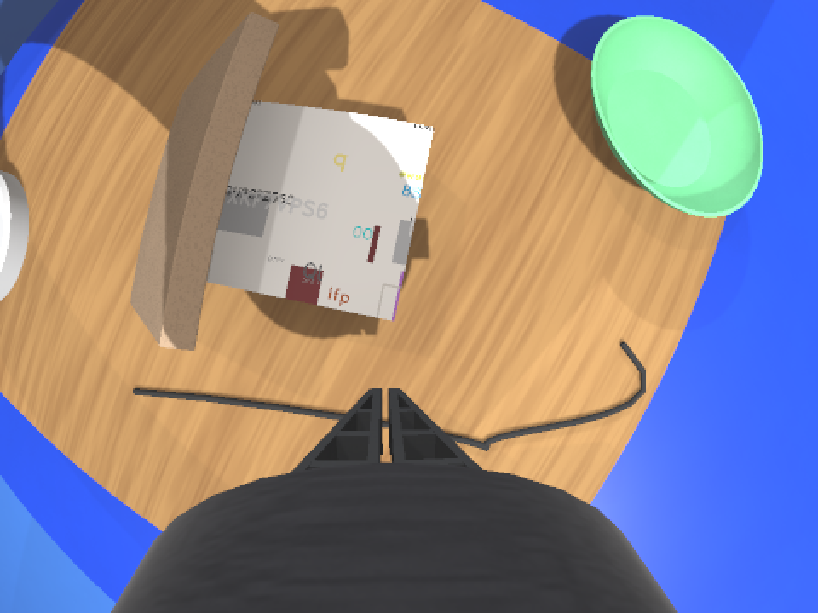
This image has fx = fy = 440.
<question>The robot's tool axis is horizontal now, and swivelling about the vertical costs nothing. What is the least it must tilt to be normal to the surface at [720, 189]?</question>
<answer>39 degrees.</answer>
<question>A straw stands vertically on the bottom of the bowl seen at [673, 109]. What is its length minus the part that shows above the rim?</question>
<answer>1.0 inches.</answer>
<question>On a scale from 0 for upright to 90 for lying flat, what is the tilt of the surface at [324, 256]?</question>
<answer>90 degrees.</answer>
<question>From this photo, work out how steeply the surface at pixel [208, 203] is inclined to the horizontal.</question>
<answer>41 degrees.</answer>
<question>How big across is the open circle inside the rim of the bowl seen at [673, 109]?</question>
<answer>4.2 inches.</answer>
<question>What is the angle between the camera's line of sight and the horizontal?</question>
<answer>88 degrees.</answer>
